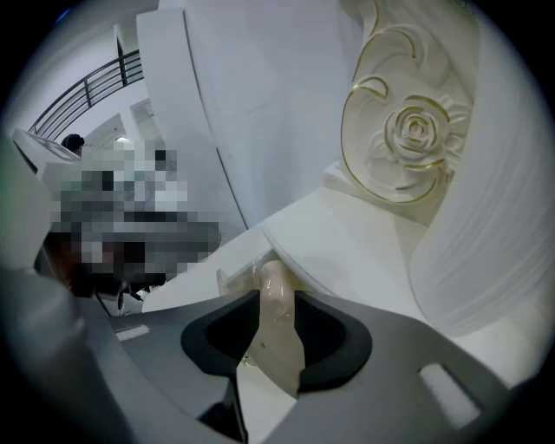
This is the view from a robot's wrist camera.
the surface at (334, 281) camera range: 94 mm
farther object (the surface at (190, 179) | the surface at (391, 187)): the surface at (190, 179)
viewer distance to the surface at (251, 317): 85 mm
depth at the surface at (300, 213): 166 mm
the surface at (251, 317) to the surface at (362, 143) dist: 205 mm
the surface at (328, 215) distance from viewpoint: 152 mm
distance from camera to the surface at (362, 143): 121 mm
